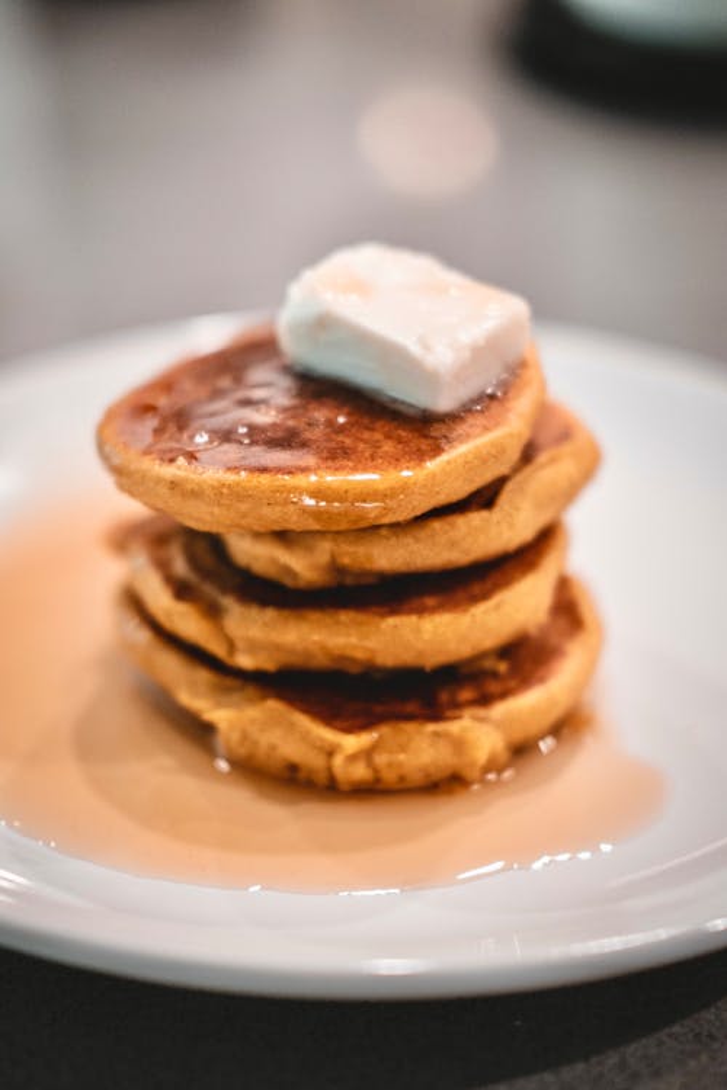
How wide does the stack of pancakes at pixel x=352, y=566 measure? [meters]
about 0.087 meters
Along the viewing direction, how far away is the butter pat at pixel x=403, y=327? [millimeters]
about 311 millimeters
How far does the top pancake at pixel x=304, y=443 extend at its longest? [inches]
about 2.9 inches
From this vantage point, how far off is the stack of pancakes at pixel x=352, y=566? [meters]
about 0.305 meters
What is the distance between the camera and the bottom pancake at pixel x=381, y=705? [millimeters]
about 315 millimeters
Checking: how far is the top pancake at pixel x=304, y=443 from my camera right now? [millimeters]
about 305 millimeters
